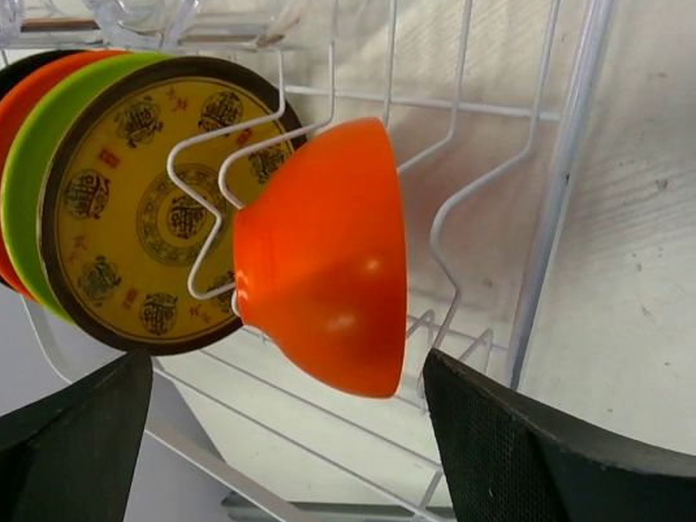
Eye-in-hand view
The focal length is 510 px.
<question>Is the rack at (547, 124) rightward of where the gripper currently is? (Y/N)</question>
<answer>Y</answer>
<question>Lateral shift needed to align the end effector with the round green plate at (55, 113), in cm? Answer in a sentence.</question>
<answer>The TCP must translate sideways to align with the round green plate at (55, 113), by 10.0 centimeters to the left.</answer>
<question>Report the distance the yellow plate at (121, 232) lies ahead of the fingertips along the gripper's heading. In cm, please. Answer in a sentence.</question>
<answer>Only counting the approach direction, the yellow plate at (121, 232) is forward of the fingertip plane by 9.5 centimeters.</answer>
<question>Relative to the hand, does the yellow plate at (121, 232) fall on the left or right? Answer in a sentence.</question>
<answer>In this image, the yellow plate at (121, 232) sits on the gripper's left.</answer>
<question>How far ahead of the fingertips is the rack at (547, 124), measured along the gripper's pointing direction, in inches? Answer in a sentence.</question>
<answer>The rack at (547, 124) lies ahead of the gripper tips, along the gripper axis, by 4.0 inches.</answer>
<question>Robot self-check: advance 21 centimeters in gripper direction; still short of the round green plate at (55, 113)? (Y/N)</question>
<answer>N</answer>
